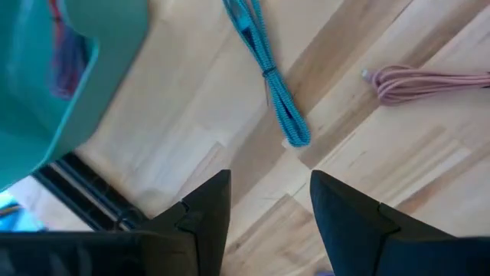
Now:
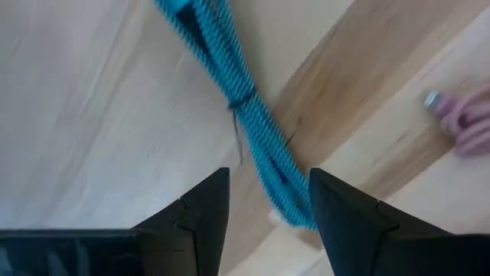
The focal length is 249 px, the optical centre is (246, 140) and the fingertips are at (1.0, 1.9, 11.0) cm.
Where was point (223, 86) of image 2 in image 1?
[260, 62]
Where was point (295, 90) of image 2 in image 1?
[297, 68]
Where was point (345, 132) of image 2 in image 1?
[323, 91]
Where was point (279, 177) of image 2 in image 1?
[288, 115]
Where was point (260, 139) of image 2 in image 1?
[278, 93]
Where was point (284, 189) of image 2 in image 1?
[291, 123]
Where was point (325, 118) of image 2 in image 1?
[313, 83]
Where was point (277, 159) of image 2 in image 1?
[287, 105]
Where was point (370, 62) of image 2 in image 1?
[334, 53]
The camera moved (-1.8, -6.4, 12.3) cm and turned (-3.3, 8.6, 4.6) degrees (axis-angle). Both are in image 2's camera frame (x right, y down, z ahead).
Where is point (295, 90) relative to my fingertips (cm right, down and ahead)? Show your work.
In image 1: (297, 68)
Lens distortion: small
Without the rotation = (297, 68) rotated by (3.3, -8.6, -4.6) degrees = (253, 51)
Shift in x = 253 − 295 = -42 px
Pixels from centre = 253 − 246 = 7 px
Depth = (focal length × move right − pixels from centre × move ahead) ÷ shift = (249 × (-1.8) − 7 × 12.3) ÷ (-42) = (-448.2 − 86.1) ÷ (-42) = -534.3 ÷ (-42) = 12.7 cm
Right of the camera = (x − centre x) × depth ÷ focal length = (295 − 246) × 12.7 ÷ 249 = 2.5 cm
Down from the camera = (y − centre y) × depth ÷ focal length = (90 − 140) × 12.7 ÷ 249 = -2.6 cm
Offset = (right, down, depth) − fingertips = (2.5, -2.6, 12.7) − (1.0, 1.9, 11.0) = (1.5, -4.5, 1.7) cm
Between the fingers? no
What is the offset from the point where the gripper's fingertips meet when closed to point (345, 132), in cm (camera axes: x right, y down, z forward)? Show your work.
In image 1: (323, 91)
Lens distortion: small
Without the rotation = (323, 91) rotated by (3.3, -8.6, -4.6) degrees = (280, 73)
Shift in x = 280 − 345 = -65 px
Pixels from centre = 280 − 246 = 34 px
Depth = (focal length × move right − pixels from centre × move ahead) ÷ shift = (249 × (-1.8) − 34 × 12.3) ÷ (-65) = (-448.2 − 418.2) ÷ (-65) = -866.4 ÷ (-65) = 13.3 cm
Right of the camera = (x − centre x) × depth ÷ focal length = (345 − 246) × 13.3 ÷ 249 = 5.3 cm
Down from the camera = (y − centre y) × depth ÷ focal length = (132 − 140) × 13.3 ÷ 249 = -0.4 cm
Offset = (right, down, depth) − fingertips = (5.3, -0.4, 13.3) − (1.0, 1.9, 11.0) = (4.3, -2.3, 2.3) cm
Between the fingers? no
